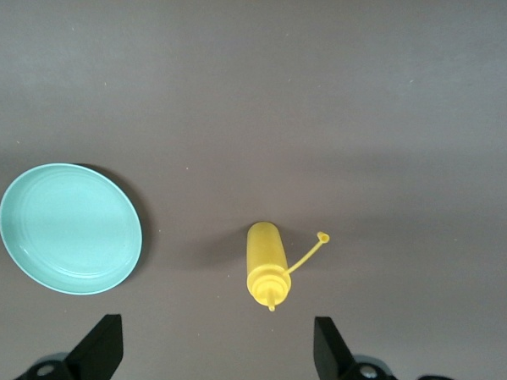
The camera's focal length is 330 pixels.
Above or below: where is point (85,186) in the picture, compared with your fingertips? Above.
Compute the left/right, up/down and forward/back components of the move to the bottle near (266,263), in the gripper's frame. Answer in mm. Right by 38 mm, down by 27 mm and forward by 191 mm.
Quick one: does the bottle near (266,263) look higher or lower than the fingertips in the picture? Higher.
